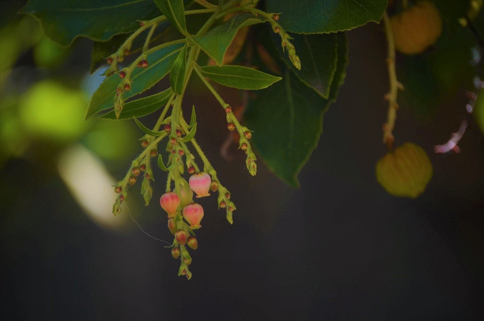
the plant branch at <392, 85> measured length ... 49mm
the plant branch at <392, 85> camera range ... 220mm
